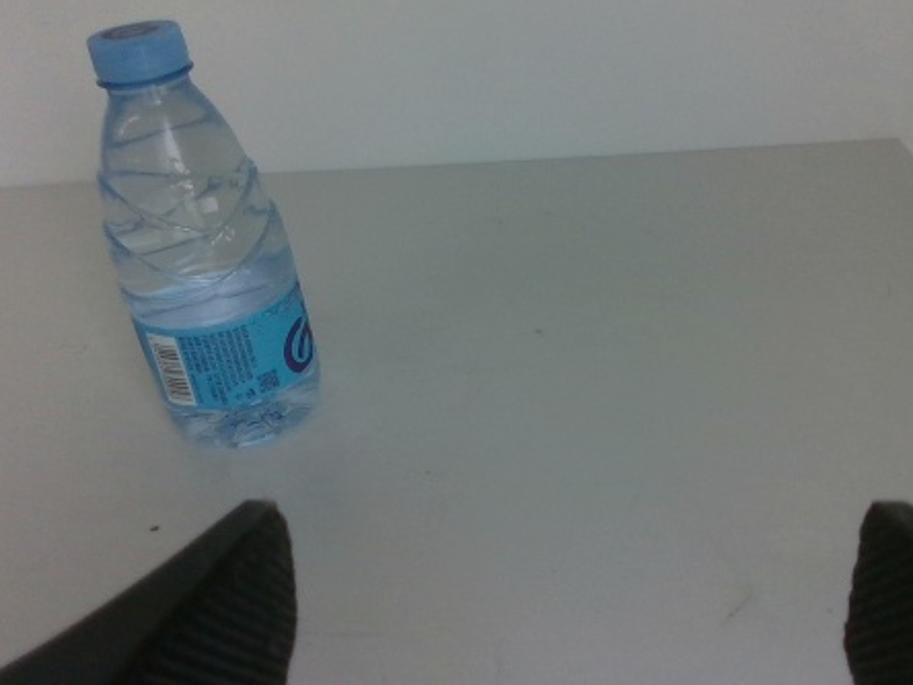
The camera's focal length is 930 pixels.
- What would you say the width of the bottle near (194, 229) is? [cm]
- 6.2 centimetres, roughly.
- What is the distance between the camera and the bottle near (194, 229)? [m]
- I'd say 0.337 metres.
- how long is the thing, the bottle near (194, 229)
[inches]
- around 6.6 inches
